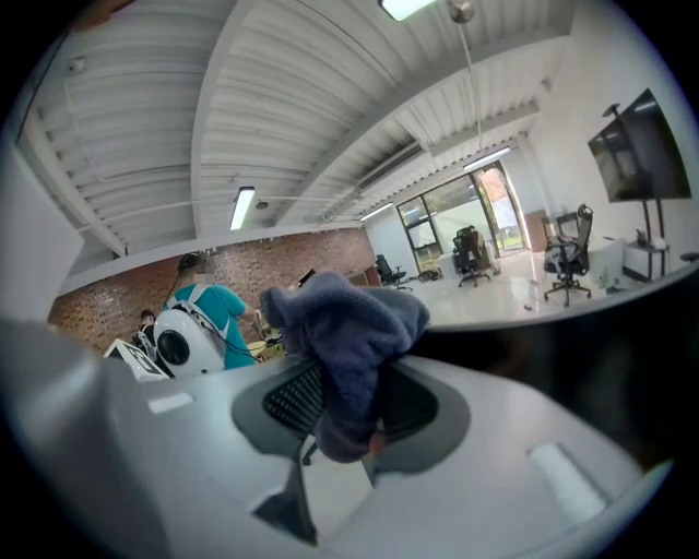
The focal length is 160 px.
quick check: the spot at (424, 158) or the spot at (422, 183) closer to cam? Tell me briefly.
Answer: The spot at (424, 158) is nearer.
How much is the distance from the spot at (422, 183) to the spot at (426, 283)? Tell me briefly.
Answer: Looks like 2.93 m.
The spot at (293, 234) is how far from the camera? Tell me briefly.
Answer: It's about 4.00 m away.
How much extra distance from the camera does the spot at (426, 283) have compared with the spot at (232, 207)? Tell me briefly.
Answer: By about 1.94 m.
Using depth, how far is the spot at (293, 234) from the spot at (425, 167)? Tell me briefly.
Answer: 3.81 m or so.
